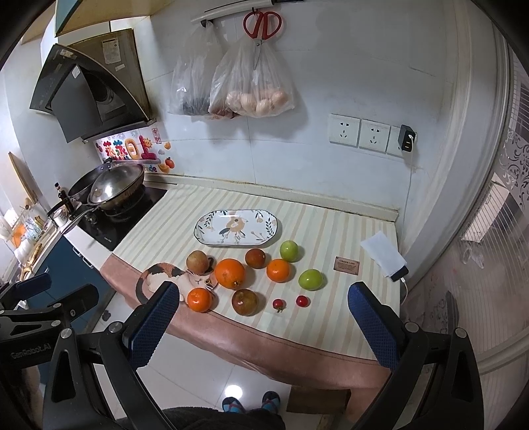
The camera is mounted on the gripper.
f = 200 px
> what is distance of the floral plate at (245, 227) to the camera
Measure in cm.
68.2cm
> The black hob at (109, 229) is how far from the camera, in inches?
29.7in
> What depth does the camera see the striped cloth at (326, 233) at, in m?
0.641m
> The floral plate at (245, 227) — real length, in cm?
28.0cm
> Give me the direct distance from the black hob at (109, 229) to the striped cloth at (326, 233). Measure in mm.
926mm
